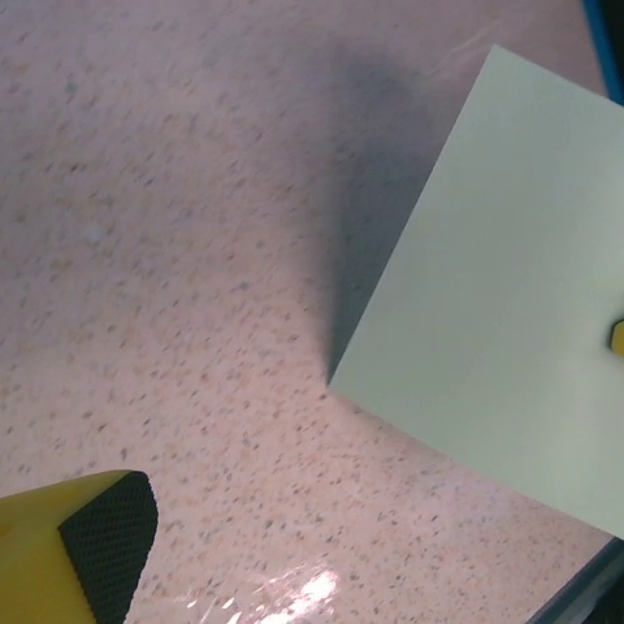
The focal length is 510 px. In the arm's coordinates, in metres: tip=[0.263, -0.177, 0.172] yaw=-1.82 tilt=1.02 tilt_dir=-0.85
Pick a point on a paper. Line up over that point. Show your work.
Paper: at (545, 234)
Where the gripper would land: (130, 479)
Offset right in the image ≈ 0.131 m
Offset up in the image ≈ 0.112 m
Image right, in the arm's axes = (cos(yaw), sin(yaw)) = (cos(-1.82), sin(-1.82)) = (-0.247, -0.969)
Image up, in the arm's axes = (-sin(yaw), cos(yaw)) = (0.969, -0.247)
Move = offset right × image right + offset up × image up = 0.131 × (-0.247, -0.969) + 0.112 × (0.969, -0.247) = (0.076, -0.155) m
New position = tip + move = (0.263, -0.177) + (0.076, -0.155) = (0.339, -0.332) m
Length of the move = √(0.076² + (-0.155)²) = 0.173 m
Lined up before moving (within 0.02 m)? 0.173 ≥ 0.02, so no
